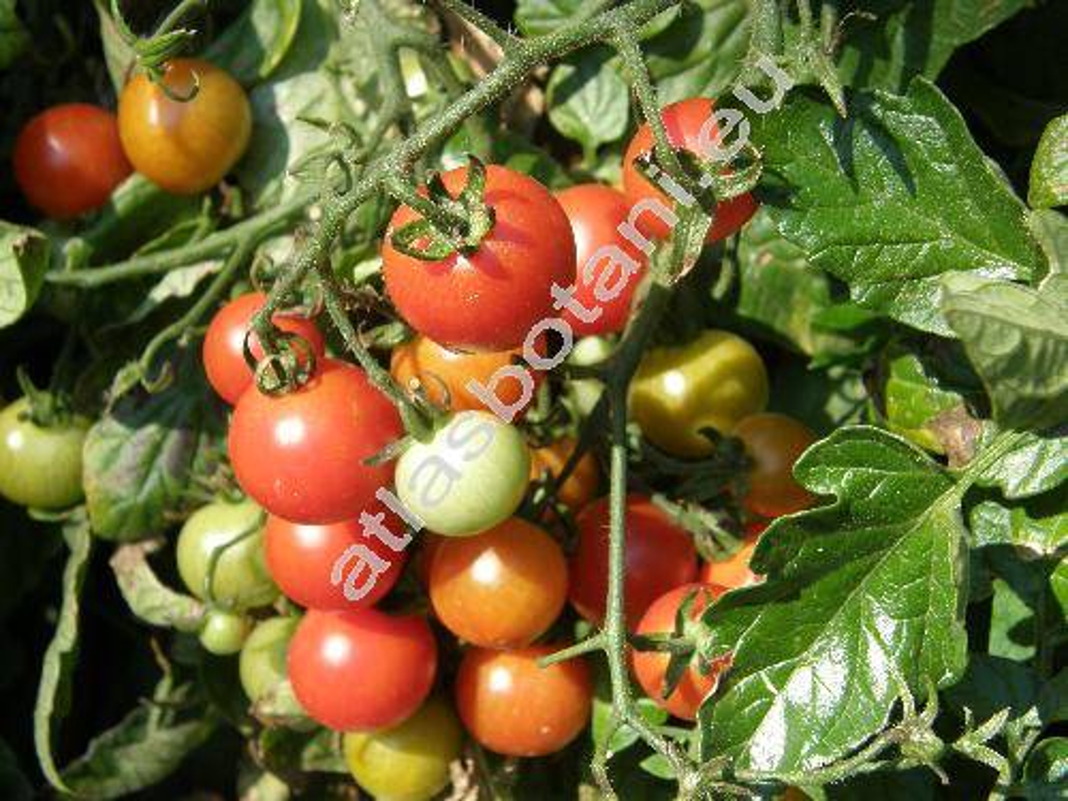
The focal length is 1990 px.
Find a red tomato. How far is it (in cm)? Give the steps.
Position in the image: (490, 272)
Edges: (413, 325), (562, 210)
Apparent span = sqrt((562 - 413)^2 + (325 - 210)^2) = 188 px
Physical span ≈ 3.1 cm
Depth = focal length * physical span / apparent span = 1990 * 3.1 / 188 = 32.8 cm
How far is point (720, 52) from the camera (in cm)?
42.4
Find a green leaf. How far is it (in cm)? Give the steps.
Position in the image: (840, 607)
Edges: (755, 765), (921, 453)
Apparent span = sqrt((921 - 755)^2 + (765 - 453)^2) = 353 px
Physical span ≈ 6.2 cm
Depth = focal length * physical span / apparent span = 1990 * 6.2 / 353 = 35.0 cm
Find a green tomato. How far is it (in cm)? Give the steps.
Position in the image: (464, 475)
Edges: (406, 507), (524, 443)
Apparent span = sqrt((524 - 406)^2 + (507 - 443)^2) = 134 px
Physical span ≈ 2.3 cm
Depth = focal length * physical span / apparent span = 1990 * 2.3 / 134 = 34.2 cm
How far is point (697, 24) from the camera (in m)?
0.42
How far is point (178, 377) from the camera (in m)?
0.46
